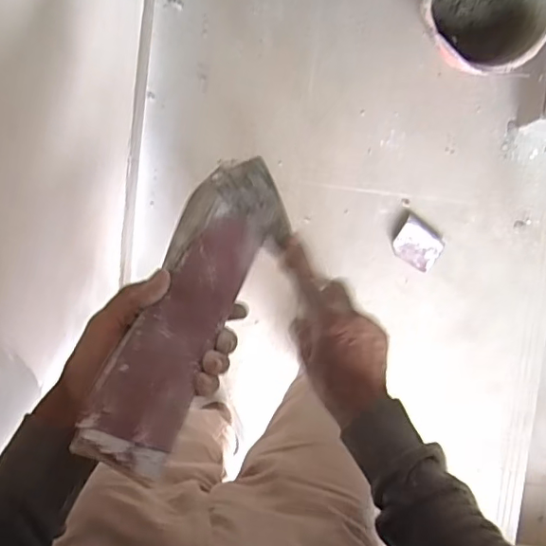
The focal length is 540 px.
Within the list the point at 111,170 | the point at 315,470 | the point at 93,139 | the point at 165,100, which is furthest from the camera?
the point at 165,100

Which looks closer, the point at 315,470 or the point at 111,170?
the point at 315,470

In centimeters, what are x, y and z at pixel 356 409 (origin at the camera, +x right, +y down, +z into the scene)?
(7.0, 11.5, 44.3)

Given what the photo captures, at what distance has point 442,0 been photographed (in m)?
1.125

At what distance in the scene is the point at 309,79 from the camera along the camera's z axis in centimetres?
116.0

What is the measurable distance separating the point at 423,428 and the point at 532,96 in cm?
75.9

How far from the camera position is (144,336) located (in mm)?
373

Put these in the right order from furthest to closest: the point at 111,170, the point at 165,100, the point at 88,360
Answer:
the point at 165,100, the point at 111,170, the point at 88,360

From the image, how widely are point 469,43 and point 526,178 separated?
12.21 inches

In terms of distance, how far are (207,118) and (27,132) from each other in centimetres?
62.9

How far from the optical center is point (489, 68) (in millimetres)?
1030

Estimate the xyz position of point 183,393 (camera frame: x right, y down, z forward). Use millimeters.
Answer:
(-62, 84, 371)

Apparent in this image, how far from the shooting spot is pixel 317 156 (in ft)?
3.843

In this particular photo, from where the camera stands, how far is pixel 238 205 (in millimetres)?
487

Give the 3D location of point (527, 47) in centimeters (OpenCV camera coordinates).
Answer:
(47.5, -41.8, 103.7)

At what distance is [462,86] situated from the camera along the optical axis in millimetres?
1179

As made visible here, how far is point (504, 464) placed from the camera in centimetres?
119.8

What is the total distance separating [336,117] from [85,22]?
0.590 meters

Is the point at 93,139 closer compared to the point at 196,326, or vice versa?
the point at 196,326

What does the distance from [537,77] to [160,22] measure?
0.775 m

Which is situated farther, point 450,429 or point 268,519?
point 450,429

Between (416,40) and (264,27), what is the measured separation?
0.317 m

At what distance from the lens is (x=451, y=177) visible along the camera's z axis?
3.898 feet
